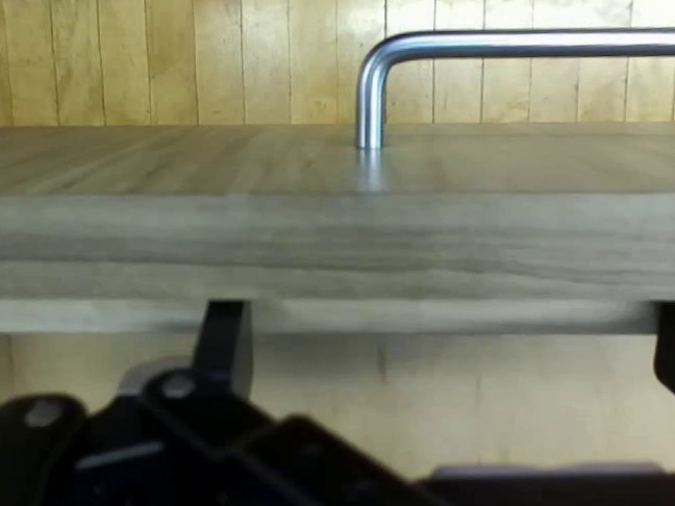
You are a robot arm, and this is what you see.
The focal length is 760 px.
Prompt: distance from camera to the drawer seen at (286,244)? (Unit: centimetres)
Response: About 13.5 centimetres from the camera.

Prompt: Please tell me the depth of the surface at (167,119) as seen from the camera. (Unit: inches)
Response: Estimated at 36.8 inches.

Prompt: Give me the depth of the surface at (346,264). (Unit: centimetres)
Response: The depth is 13.6 centimetres.

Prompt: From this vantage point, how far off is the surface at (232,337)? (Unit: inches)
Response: 5.1 inches, roughly.

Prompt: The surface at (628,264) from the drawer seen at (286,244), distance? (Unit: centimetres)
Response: Around 6.0 centimetres, point to point.

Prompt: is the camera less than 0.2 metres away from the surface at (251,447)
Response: yes

